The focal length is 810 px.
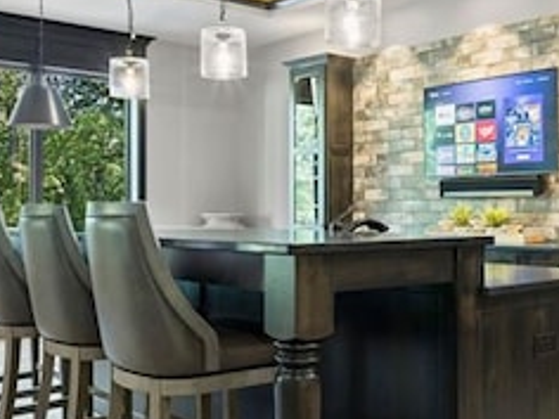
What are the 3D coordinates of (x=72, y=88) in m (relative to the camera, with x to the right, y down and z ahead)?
(-1.92, -1.14, 7.98)

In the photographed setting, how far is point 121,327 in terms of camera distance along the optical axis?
240cm

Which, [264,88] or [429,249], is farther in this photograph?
[264,88]

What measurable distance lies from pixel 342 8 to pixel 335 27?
79 millimetres

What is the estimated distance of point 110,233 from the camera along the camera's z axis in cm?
235

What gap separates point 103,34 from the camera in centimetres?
788

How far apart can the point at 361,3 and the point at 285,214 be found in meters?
4.90

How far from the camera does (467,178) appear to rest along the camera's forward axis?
5.97 m

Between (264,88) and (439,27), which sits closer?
(439,27)

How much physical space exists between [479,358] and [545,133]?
11.0ft

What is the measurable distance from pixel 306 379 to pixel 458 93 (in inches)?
172

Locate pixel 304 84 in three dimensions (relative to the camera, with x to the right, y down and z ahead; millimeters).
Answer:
(250, -1151, 7480)

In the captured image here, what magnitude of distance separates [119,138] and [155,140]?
1.17 ft

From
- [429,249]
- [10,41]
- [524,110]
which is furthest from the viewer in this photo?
[10,41]

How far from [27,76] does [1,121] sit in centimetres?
46

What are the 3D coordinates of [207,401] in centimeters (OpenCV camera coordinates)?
(-24, 67, 290)

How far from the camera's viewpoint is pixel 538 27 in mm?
5479

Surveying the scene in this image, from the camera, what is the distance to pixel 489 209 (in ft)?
18.7

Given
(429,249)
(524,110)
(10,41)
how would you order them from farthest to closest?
(10,41) > (524,110) > (429,249)

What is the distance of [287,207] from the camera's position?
7.91 m

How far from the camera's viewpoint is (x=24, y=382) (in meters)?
5.15

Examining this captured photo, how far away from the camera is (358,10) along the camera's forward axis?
3.17 m

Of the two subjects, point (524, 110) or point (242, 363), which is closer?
point (242, 363)
